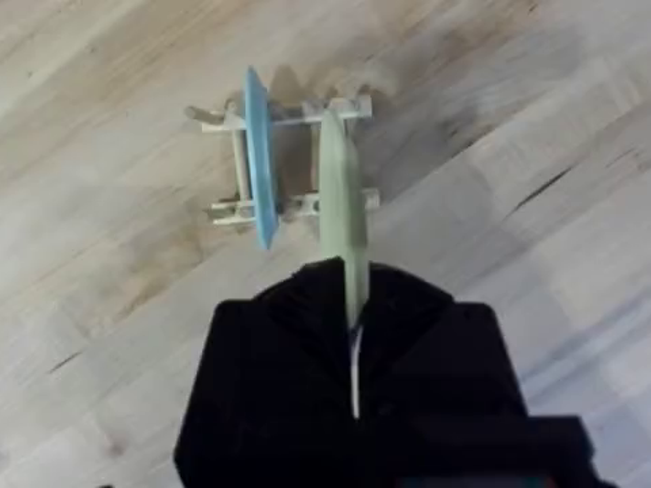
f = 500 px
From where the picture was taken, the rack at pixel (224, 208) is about 15 inches away.
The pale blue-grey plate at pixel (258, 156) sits 10 inches from the camera.
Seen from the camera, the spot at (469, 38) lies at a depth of 14 inches.
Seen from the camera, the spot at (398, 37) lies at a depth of 14 inches.
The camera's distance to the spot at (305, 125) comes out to 15 inches.
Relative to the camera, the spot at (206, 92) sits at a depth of 15 inches.
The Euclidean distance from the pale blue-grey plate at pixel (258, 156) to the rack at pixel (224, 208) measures 5 inches.
